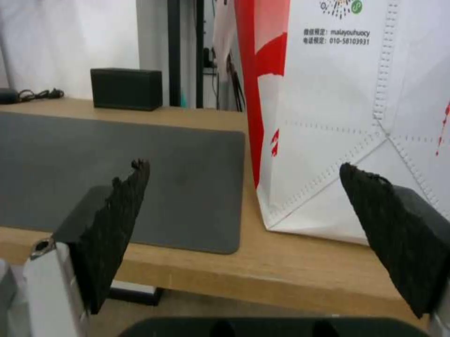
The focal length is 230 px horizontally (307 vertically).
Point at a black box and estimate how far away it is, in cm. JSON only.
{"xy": [131, 89], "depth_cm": 74.4}
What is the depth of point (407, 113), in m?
0.210
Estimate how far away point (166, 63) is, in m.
1.079
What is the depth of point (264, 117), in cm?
25.3
